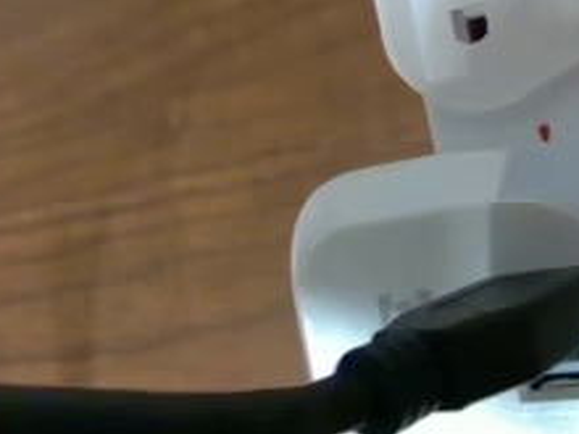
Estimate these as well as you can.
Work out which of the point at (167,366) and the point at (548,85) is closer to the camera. The point at (548,85) is closest.
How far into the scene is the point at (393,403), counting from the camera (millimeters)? 75 millimetres from the camera.
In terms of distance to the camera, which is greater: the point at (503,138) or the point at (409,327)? Farther: the point at (503,138)
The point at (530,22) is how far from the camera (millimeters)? Roughly 128 millimetres from the viewpoint.
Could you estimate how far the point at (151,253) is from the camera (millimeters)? About 223 millimetres from the camera.
